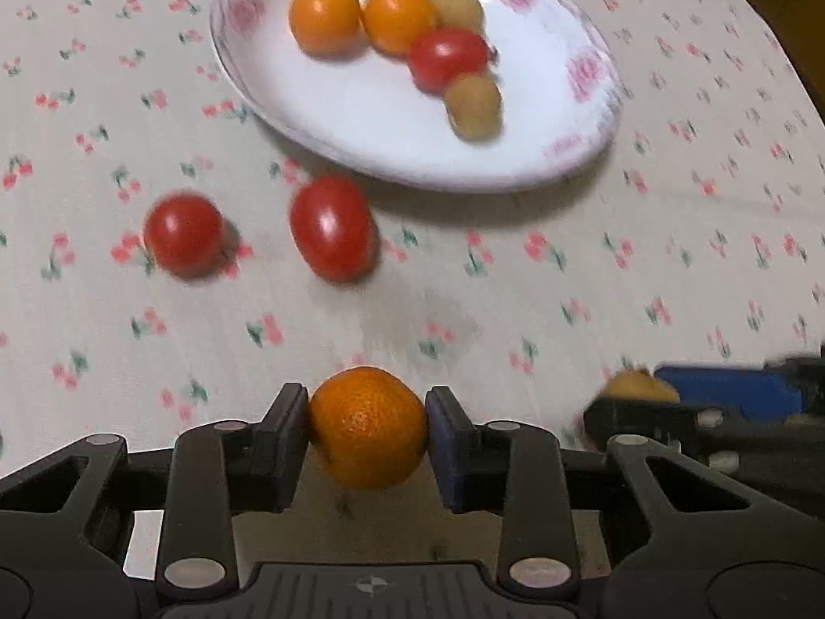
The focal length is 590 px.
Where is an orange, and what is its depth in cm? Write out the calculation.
Position in the image: (365, 416)
Edges: (368, 367), (368, 488)
Span in pixels = 488 − 367 = 121 px
Actual span ≈ 3.1 cm
Depth = focal length × actual span / span in pixels = 590 × 3.1 / 121 = 15.1 cm
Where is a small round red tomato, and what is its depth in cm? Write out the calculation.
Position in the image: (331, 219)
Edges: (314, 181), (354, 279)
Span in pixels = √((354 − 314)² + (279 − 181)²) = 106 px
Actual span ≈ 3.8 cm
Depth = focal length × actual span / span in pixels = 590 × 3.8 / 106 = 21.2 cm
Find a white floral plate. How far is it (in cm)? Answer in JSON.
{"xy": [362, 113], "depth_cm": 25.0}
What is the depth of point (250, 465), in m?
0.103
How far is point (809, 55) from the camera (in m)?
0.643
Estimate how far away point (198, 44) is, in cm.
26.7
